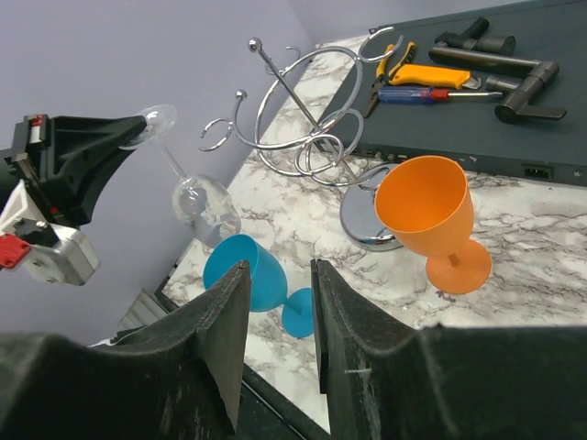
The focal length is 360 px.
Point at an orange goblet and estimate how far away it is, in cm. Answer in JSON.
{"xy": [423, 199], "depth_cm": 37.8}
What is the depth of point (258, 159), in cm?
79.7
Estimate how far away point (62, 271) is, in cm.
25.5
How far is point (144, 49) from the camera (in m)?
0.673
